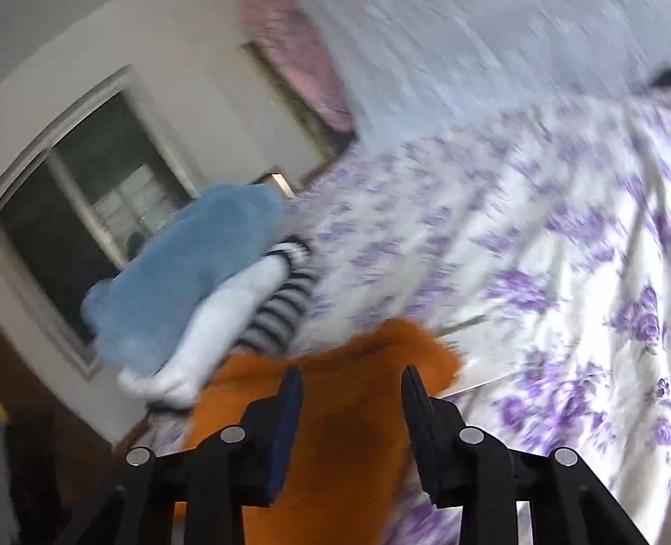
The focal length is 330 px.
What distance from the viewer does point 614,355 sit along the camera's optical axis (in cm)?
13.8

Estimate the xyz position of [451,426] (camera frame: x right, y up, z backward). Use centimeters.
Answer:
(3.2, -4.2, -7.8)

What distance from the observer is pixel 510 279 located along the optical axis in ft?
0.75

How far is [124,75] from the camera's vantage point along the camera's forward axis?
3.825 ft

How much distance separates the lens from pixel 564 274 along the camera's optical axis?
0.660 ft

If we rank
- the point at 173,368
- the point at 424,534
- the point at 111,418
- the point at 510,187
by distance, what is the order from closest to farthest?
the point at 424,534 → the point at 173,368 → the point at 510,187 → the point at 111,418

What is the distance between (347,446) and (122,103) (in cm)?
183.6

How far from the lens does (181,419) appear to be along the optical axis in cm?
32.5

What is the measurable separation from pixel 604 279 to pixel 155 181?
1.76 m

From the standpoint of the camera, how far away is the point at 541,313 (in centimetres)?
18.4

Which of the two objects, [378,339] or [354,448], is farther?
[378,339]

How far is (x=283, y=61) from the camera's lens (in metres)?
1.34

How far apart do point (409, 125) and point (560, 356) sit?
2.689 ft

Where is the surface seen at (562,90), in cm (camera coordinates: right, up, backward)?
(48.5, 41.0, -49.8)

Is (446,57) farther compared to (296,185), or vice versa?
(296,185)

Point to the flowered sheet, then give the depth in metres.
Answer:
(613, 276), 0.174 metres

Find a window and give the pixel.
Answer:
(87, 208)

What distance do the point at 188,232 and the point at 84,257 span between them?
5.169 ft

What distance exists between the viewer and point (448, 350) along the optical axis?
159 millimetres
